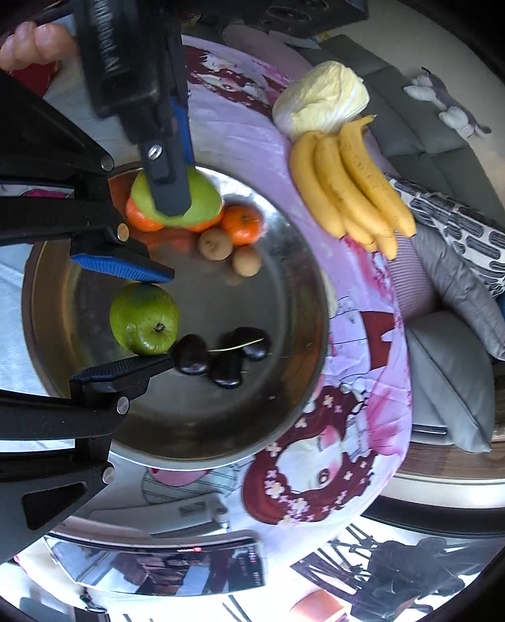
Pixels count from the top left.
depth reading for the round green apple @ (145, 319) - 10.2 centimetres
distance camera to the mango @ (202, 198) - 11.9 centimetres
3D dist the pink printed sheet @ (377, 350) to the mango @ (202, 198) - 29.6 centimetres
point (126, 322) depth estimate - 10.1 centimetres
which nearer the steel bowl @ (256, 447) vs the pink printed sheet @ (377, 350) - The steel bowl
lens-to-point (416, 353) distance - 33.5 centimetres
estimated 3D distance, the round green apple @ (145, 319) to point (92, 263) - 3.6 centimetres
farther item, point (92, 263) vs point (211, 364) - Point (211, 364)
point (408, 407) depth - 31.1 centimetres
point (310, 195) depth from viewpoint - 27.0 centimetres
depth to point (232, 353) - 16.9 centimetres
